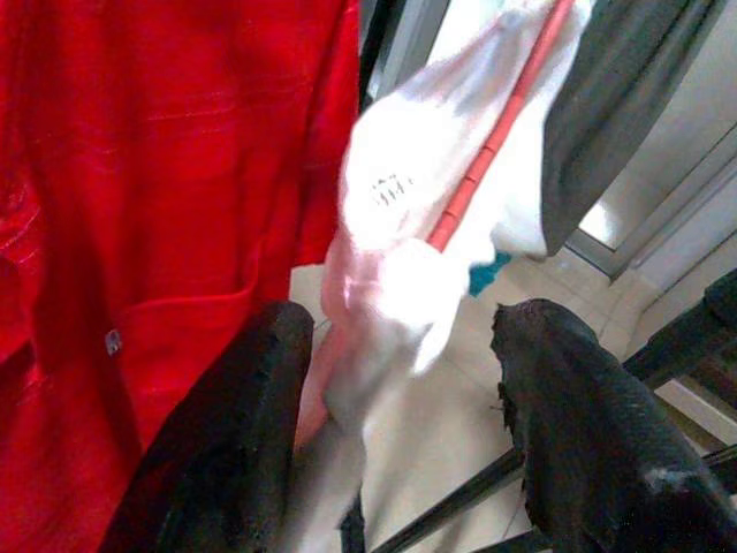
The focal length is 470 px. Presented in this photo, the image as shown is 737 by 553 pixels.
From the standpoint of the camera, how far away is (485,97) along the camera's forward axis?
0.138m

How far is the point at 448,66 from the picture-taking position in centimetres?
14.0

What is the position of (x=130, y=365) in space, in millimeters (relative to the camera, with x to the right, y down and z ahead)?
(-147, 57, 284)

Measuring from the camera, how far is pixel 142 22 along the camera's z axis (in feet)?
0.579

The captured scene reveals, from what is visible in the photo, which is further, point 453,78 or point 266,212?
point 266,212

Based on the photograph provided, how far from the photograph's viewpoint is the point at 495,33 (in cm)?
13.6

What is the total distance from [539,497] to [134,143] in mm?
204

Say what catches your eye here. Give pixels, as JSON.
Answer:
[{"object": "pink hanger", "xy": [494, 131]}, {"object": "white garment", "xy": [404, 229]}]

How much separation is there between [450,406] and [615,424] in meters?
1.037

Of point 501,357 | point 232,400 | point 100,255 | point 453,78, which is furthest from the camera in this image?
point 100,255

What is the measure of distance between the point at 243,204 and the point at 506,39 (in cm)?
17.8

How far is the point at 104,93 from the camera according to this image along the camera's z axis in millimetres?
180

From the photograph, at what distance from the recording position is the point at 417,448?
0.963 meters

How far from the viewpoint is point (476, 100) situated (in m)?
0.139

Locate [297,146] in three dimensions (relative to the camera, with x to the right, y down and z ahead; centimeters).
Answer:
(-4.5, -7.6, 28.4)

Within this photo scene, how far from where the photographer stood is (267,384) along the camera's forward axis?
7.0 centimetres

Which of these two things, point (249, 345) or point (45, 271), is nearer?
point (249, 345)

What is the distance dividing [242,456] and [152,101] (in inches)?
7.26
